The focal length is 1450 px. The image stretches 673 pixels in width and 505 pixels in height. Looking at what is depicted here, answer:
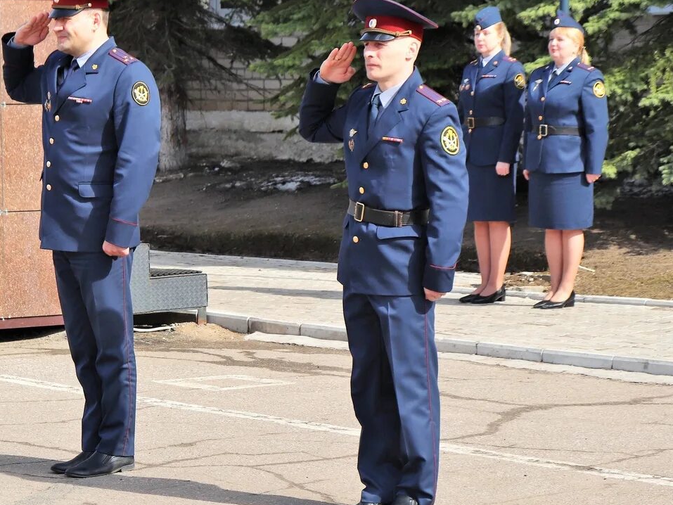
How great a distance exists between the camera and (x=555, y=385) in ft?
28.7

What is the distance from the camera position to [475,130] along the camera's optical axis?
1175 cm

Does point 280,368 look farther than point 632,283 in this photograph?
No

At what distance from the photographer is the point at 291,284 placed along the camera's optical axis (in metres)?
13.1

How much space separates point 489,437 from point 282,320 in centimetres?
391

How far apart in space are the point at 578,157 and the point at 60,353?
13.8 feet

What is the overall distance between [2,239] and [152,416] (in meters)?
2.94

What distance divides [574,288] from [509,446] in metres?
5.51

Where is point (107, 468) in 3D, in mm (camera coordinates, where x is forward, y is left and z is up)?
(6295, 997, -938)

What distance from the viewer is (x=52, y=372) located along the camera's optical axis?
8.98m

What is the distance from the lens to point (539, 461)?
6.66 m

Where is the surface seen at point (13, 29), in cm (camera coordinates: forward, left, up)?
(990, 222, 153)

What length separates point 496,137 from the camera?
1168cm

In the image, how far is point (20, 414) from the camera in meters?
7.63

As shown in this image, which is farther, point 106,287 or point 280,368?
point 280,368

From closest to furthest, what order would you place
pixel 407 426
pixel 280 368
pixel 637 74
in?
pixel 407 426, pixel 280 368, pixel 637 74

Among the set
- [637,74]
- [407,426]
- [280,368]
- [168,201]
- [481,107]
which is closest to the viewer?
[407,426]

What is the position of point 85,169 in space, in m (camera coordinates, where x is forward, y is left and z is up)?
(6.24, 1.08, 0.36)

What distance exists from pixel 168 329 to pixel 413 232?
560 centimetres

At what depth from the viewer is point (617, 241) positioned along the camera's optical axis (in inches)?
563

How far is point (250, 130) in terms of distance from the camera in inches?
919

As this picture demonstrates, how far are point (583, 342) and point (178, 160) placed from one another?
13.3 metres

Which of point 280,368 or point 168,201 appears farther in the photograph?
point 168,201
